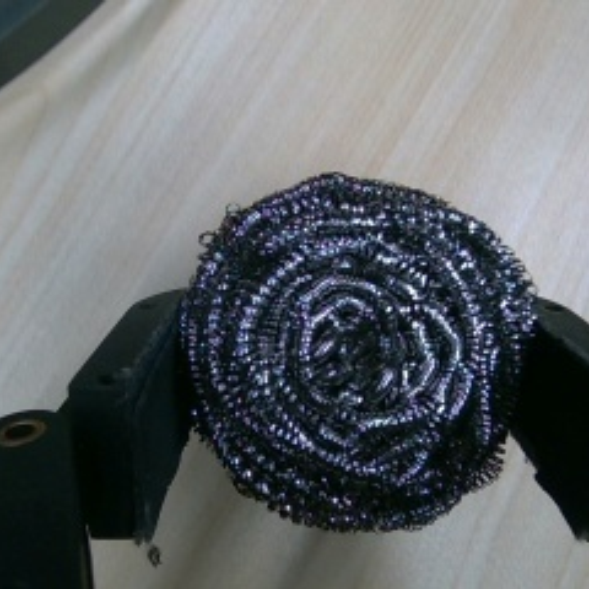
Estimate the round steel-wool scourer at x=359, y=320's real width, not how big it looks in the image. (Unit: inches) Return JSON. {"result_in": 2.1}
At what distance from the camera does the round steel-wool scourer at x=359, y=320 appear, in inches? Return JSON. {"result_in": 3.2}
